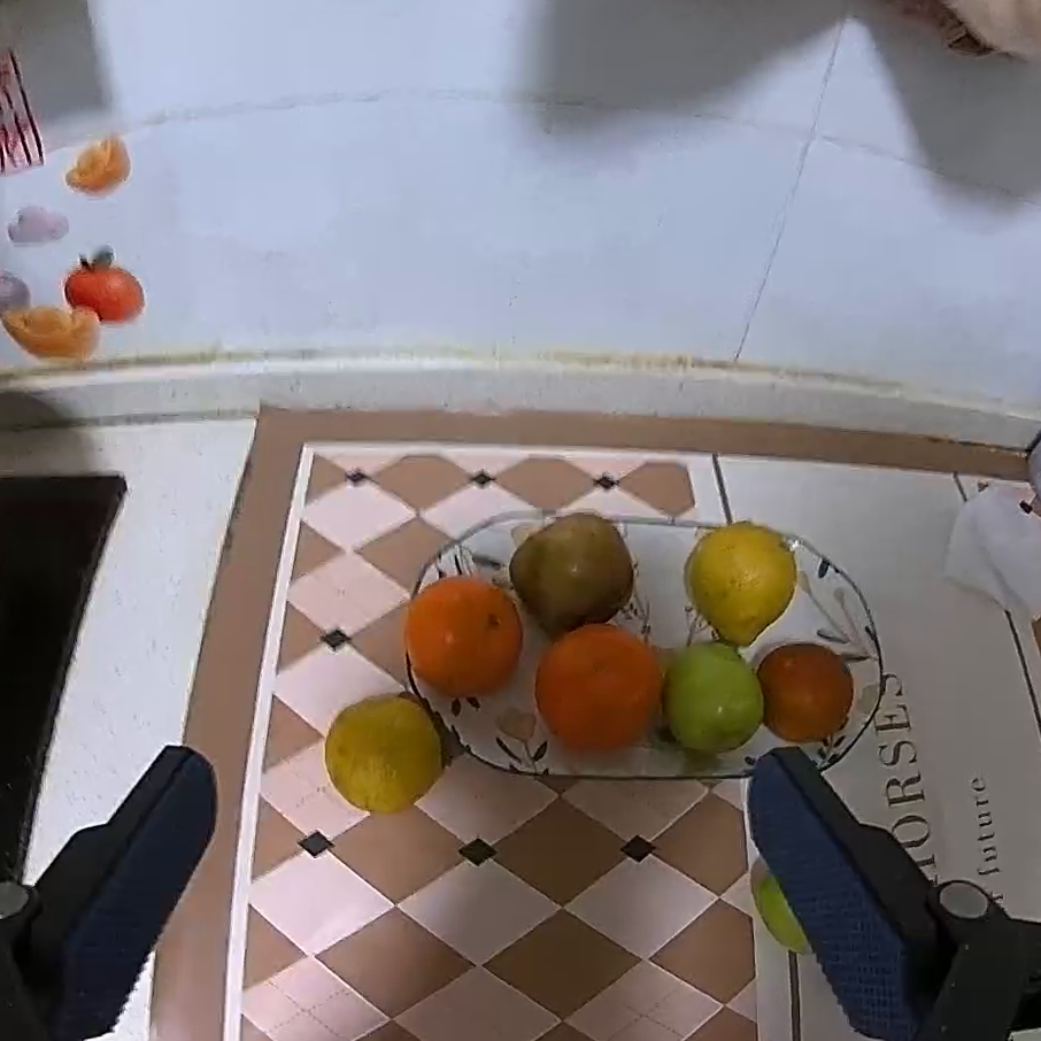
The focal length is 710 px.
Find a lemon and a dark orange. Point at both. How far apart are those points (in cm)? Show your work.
Lemon: at (380, 745), depth ~ 31.7 cm
Dark orange: at (598, 677), depth ~ 33.3 cm
Difference in the image plane ~ 10.7 cm
Depth difference = 33.3 - 31.7 = 1.6 cm
Total distance = sqrt(difference in the image plane**2 + depth difference**2) = sqrt(10.7**2 + 1.6**2) = 10.8 cm
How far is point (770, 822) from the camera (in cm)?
10.2
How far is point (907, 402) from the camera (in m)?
0.48
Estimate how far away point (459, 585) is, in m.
0.36
